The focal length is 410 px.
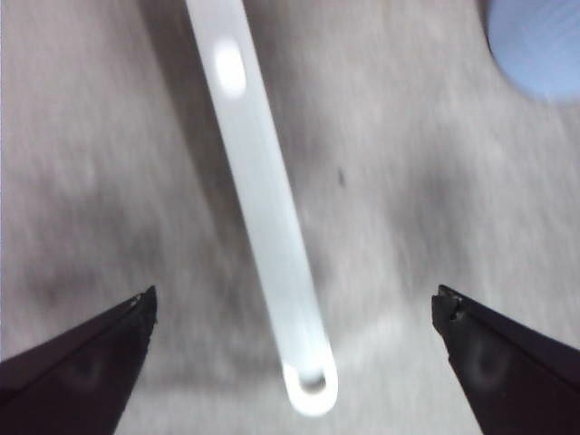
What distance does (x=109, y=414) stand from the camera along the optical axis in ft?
0.338

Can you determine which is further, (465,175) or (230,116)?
(465,175)

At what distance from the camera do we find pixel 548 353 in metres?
0.088

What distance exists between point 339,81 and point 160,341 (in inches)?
4.90

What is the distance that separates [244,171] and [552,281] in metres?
0.133

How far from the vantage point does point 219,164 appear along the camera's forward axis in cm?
16.2

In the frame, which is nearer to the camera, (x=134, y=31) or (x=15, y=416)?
(x=15, y=416)

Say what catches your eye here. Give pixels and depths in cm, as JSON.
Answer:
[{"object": "handle", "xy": [264, 208], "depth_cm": 14.6}]

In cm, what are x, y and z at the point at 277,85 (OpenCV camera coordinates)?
(-0.8, -5.3, 16.6)

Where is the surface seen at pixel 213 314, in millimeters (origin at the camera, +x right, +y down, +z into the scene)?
(-32, 38, 160)

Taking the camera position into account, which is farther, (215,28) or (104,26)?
(104,26)

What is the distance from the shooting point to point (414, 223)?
0.167 meters

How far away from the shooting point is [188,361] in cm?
15.8

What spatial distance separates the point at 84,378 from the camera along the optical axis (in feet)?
0.305

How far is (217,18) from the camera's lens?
140 millimetres

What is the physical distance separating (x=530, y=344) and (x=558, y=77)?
0.112m

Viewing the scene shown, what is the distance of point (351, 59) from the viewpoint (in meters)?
0.168

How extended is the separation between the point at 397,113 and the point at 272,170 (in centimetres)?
6.1
